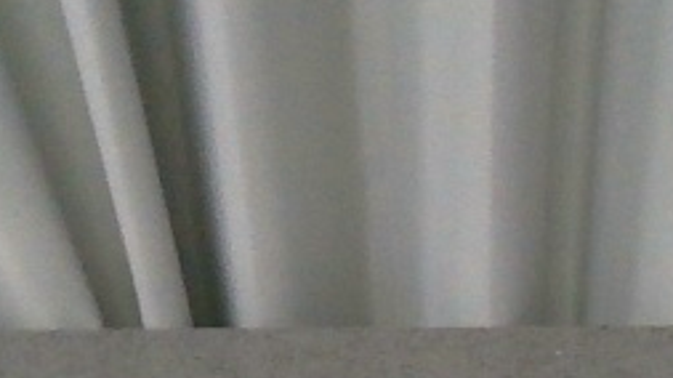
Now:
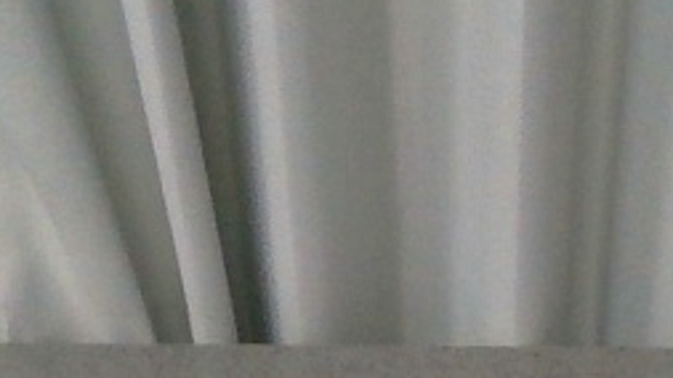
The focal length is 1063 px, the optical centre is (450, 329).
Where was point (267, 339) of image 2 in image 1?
[223, 322]
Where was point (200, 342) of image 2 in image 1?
[151, 326]
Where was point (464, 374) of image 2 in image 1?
[434, 359]
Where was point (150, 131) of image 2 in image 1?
[87, 101]
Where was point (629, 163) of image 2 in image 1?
[609, 130]
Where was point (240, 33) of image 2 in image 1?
out of view
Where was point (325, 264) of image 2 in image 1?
[284, 243]
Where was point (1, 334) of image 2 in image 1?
out of view
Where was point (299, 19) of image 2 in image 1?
out of view
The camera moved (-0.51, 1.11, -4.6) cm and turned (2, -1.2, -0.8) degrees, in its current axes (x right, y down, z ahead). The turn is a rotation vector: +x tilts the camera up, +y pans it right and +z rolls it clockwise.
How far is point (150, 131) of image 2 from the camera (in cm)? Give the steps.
In image 1: (87, 101)
Lens distortion: small
With the camera's turn undone = (87, 101) rotated by (-2, 1.2, 0.8) degrees = (117, 136)
Disparity in x = 117 - 150 = -33 px
Pixels from centre = 117 - 450 = -333 px
Depth = (focal length * move right - pixels from centre * move ahead) / disparity = (1063 * (-0.51) - (-333) * (-4.6)) / (-33) = (-542.13 - 1531.8) / (-33) = -2073.93 / (-33) = 62.8 cm
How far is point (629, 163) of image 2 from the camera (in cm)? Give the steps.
In image 1: (609, 130)
Lens distortion: small
With the camera's turn undone = (609, 130) rotated by (-2, 1.2, 0.8) degrees = (633, 170)
Disparity in y = 170 - 163 = 7 px, too small to triangulate
Depth: about 67.0 cm
